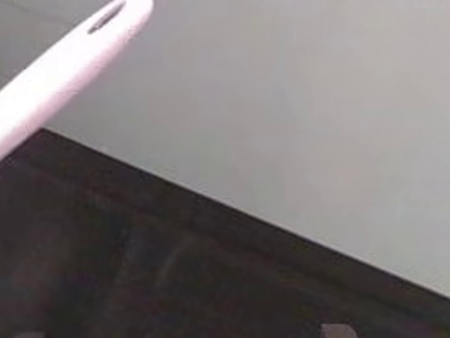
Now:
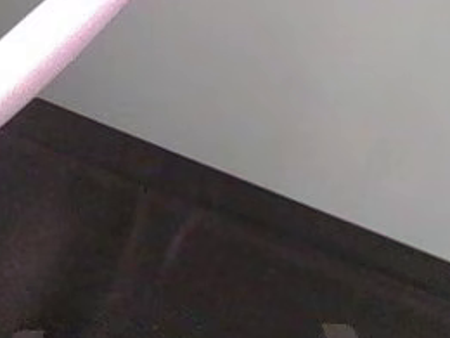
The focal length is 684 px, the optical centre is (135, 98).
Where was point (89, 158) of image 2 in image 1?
[89, 184]
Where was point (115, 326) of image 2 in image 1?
[110, 337]
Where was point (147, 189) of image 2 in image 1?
[143, 214]
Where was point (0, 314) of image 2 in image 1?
[5, 324]
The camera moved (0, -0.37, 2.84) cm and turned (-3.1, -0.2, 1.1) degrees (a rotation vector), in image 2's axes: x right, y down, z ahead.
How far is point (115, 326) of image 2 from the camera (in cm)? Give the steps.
Match in image 1: (110, 337)
Lens distortion: small
Without the rotation = (110, 337) rotated by (3.1, 0.2, -1.1) degrees = (117, 297)
Parallax in y = 297 − 326 = -29 px
Pixels from centre = 297 − 98 = 199 px
Depth = (focal length × move down − pixels from centre × move ahead) / parallax = (684 × (-0.37) − 199 × 2.84) / (-29) = (-253.08 − 565.16) / (-29) = -818.24 / (-29) = 28.2 cm
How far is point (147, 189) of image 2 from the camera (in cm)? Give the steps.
Match in image 1: (143, 214)
Lens distortion: small
Without the rotation = (143, 214) rotated by (3.1, 0.2, -1.1) degrees = (147, 176)
Parallax in y = 176 − 189 = -13 px
Pixels from centre = 176 − 98 = 78 px
Depth = (focal length × move down − pixels from centre × move ahead) / parallax = (684 × (-0.37) − 78 × 2.84) / (-13) = (-253.08 − 221.52) / (-13) = -474.6 / (-13) = 36.5 cm
